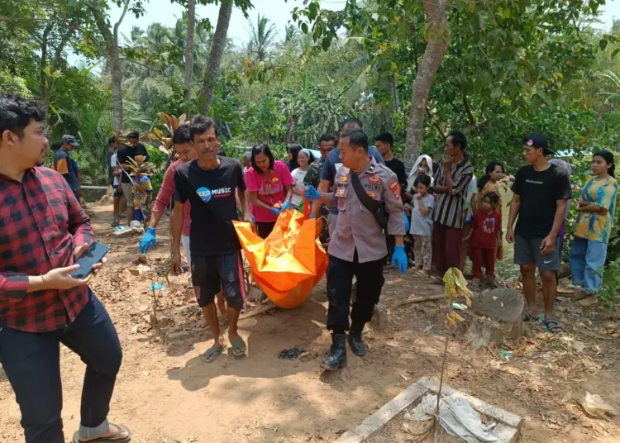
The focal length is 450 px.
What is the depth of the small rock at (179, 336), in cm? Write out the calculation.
Endpoints: (166, 337), (189, 333)
Actual size ≈ 20.5 cm
Apparent size = sqrt((189 - 166)^2 + (337 - 333)^2) = 23 px
Distance = focal length * actual size / apparent size = 450 * 20.5 / 23 = 401.1 cm
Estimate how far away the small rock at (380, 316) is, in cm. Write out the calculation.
Endpoints: (383, 305), (377, 328)
Actual size ≈ 21.8 cm
Apparent size = sqrt((383 - 377)^2 + (328 - 305)^2) = 24 px
Distance = focal length * actual size / apparent size = 450 * 21.8 / 24 = 408.8 cm
